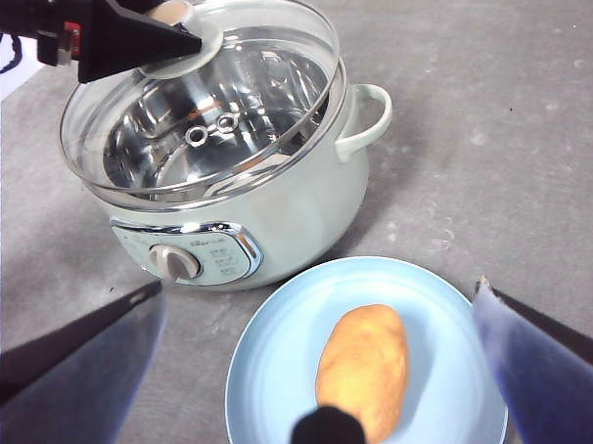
need to line the fingers up with the orange-brown potato at [362, 367], which way, left or right?
Answer: right
how much do we shift the wrist sideways to center the fingers on the sage-green steamer at [295, 195]
In centimetres, please. Use signs: + is left.
Answer: 1.9
If the end effector should aim straight at the light-blue plate at [285, 367], what in-plane move is needed in centimetres? Count left and down as positive.
Answer: (2.8, 17.4)
How far ahead, along the approach direction, is the orange-brown potato at [362, 367] from the gripper fingers in centimetres?
Answer: 11.3
Along the approach direction, how far must the gripper still advance to reach the light-blue plate at [285, 367] in centimetres?
Answer: 16.8
Up or down in my own frame, to aim at the orange-brown potato at [362, 367]?
Answer: down
What's the along-axis gap between the gripper tips and the sage-green steamer at [295, 195] in centimetres?
Answer: 19.4
